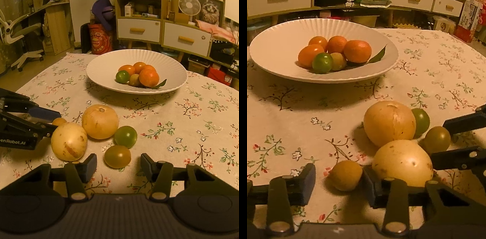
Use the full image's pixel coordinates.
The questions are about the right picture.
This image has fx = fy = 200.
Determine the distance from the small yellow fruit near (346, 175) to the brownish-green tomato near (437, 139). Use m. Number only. 0.104
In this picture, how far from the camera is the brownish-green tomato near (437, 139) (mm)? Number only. 181
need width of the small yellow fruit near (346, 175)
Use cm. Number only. 2.3
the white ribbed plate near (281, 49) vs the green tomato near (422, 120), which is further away white ribbed plate
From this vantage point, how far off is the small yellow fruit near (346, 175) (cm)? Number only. 14.5
